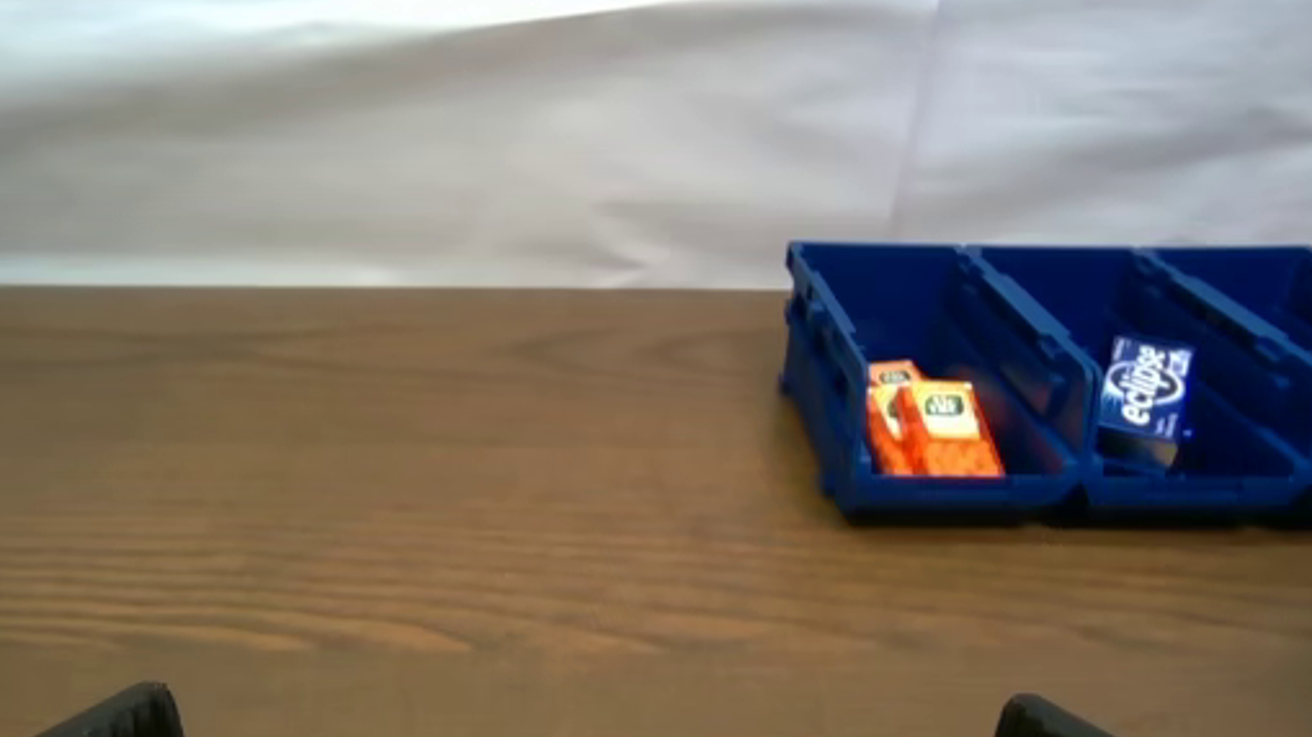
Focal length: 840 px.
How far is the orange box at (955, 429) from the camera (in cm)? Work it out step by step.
True size: about 3.7 cm
Opposite edges: (903, 429), (988, 429)
Size in pixels = 988 - 903 = 85 px
Distance = focal length * true size / size in pixels = 840 * 3.7 / 85 = 36.6 cm
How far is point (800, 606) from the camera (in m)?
0.34
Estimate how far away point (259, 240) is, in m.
0.58
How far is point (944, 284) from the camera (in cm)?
46.0
